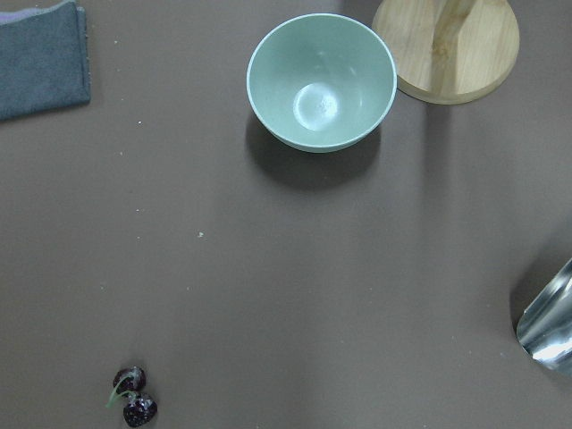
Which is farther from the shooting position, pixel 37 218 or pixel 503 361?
pixel 37 218

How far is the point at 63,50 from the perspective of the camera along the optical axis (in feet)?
1.452

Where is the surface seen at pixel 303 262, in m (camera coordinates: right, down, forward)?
(0.015, 0.046, 0.391)

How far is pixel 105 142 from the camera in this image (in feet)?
1.404

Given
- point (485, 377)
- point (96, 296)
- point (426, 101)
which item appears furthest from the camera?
point (426, 101)

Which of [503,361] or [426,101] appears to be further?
[426,101]

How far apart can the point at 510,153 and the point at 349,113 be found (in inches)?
6.36

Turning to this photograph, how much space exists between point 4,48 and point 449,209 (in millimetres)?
498

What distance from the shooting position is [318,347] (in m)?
0.373

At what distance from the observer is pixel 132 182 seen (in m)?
0.417

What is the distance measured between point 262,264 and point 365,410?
0.157 metres

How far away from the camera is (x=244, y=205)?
40.6 centimetres

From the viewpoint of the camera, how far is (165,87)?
43.8cm

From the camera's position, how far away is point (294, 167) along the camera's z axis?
1.351 feet

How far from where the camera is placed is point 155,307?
1.275 feet

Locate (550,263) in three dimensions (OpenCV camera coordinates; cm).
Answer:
(24.2, 4.6, 37.9)

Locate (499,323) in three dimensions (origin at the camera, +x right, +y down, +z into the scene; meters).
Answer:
(0.190, 0.099, 0.369)

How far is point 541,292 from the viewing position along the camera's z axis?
350 millimetres

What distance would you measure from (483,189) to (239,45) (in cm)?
29.1

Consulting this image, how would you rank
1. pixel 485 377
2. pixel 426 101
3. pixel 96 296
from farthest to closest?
pixel 426 101
pixel 96 296
pixel 485 377

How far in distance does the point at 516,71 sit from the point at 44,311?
52.4 centimetres

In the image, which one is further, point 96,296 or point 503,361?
point 96,296

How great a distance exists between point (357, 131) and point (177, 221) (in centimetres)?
19.3
